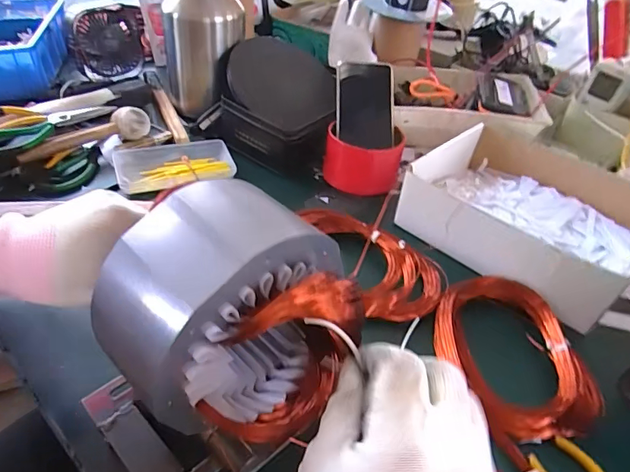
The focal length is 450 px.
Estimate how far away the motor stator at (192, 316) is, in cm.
28.8
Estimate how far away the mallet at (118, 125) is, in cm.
63.0
